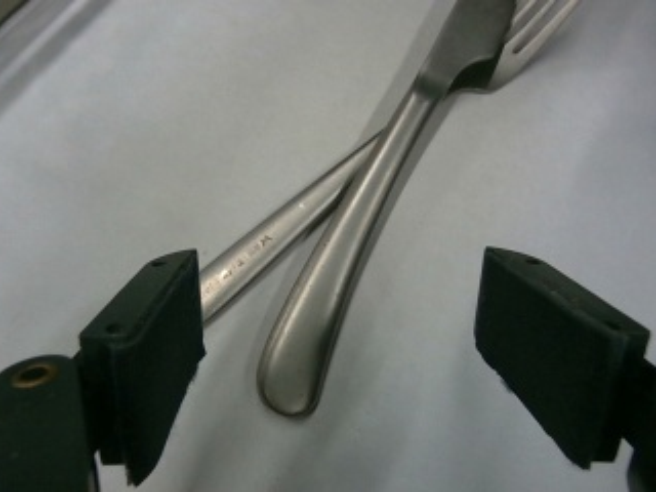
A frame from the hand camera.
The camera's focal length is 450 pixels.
estimated depth of the stainless-steel table knife at (353,220) (cm) = 14.3
estimated depth of the stainless-steel fork at (281,232) (cm) = 14.1
estimated depth of the surface at (162,238) (cm) = 13.7
estimated depth of the surface at (406,218) (cm) = 15.0
estimated depth of the surface at (314,54) (cm) = 16.7
estimated depth of the surface at (415,64) (cm) = 17.1
dist the stainless-steel table knife at (353,220) to the stainless-steel fork at (281,232) (cm) = 2.3
